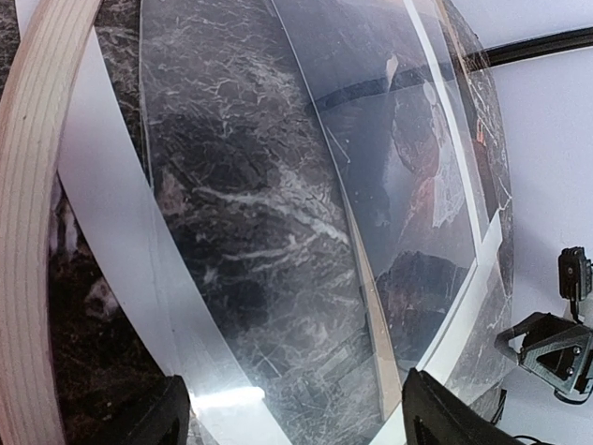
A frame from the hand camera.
* **foreground pick, the spot at pixel (50, 210) vs the spot at pixel (356, 102):** The spot at pixel (50, 210)
* **depth at the spot at pixel (258, 8):** 12.4 centimetres
* **sensor-to-spot at pixel (354, 244) distance:** 15.8 centimetres
* **d(the spot at pixel (50, 210), the spot at pixel (36, 282)):** 2.1 centimetres
* **the spot at pixel (65, 19) distance from lens:** 7.0 centimetres
* **d_depth(the spot at pixel (192, 312), the spot at pixel (36, 282)):** 3.3 centimetres
